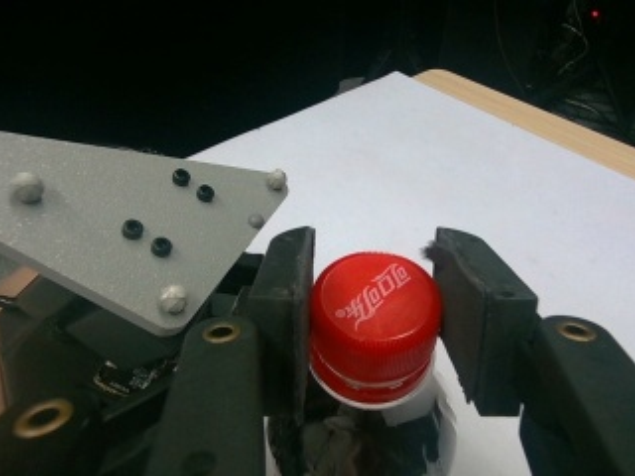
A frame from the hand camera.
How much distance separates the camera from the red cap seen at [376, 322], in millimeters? 88 mm
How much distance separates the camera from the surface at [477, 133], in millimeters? 497 mm
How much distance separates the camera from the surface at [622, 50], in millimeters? 1454 mm
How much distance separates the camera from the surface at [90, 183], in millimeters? 94 mm
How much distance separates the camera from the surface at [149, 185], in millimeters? 102 mm
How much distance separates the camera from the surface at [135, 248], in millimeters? 92 mm
